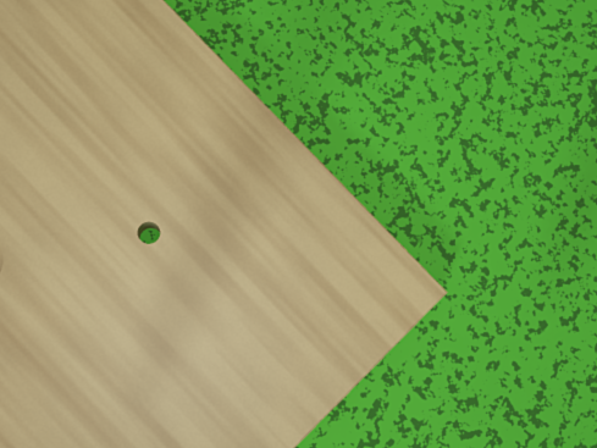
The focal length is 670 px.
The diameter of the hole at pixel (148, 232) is 0.7 centimetres.
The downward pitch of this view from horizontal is 74 degrees.
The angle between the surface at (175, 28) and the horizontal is 0 degrees.
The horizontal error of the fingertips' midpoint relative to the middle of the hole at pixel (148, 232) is 9.3 centimetres.
